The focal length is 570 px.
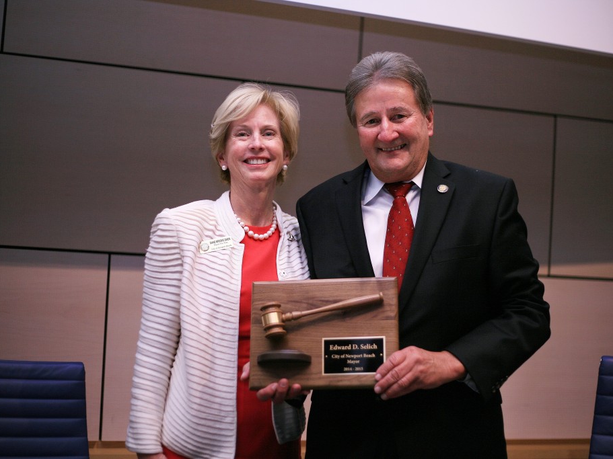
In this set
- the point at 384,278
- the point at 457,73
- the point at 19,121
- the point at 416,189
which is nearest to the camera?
the point at 384,278

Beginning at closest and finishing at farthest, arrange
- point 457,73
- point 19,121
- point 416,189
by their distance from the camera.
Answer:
point 416,189 → point 19,121 → point 457,73

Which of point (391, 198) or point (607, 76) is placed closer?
point (391, 198)

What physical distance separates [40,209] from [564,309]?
291 centimetres

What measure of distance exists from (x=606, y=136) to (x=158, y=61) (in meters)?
2.66

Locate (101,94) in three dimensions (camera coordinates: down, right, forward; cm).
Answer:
(-67, -102, 285)

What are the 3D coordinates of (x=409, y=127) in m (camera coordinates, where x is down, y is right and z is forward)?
(-0.30, 0.31, 1.70)

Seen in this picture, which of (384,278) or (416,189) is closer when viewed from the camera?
(384,278)

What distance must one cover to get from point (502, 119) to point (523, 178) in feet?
1.20

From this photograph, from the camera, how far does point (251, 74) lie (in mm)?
3030

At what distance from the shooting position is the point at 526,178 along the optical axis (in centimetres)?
335

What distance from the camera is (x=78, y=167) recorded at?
2.83 m

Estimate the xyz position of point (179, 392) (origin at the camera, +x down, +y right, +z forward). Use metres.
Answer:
(0.49, -0.38, 1.71)

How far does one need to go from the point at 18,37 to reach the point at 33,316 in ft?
4.45

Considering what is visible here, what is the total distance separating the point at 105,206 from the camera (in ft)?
9.38

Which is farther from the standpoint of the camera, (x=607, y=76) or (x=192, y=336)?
(x=607, y=76)

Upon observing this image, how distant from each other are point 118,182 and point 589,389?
2.93 m

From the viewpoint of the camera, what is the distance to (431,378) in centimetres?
140

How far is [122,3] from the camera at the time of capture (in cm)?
286

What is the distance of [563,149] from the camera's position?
3.40 metres

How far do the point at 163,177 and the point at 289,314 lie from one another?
1.71 meters

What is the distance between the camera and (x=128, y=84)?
288cm

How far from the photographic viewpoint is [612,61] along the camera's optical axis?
348 cm
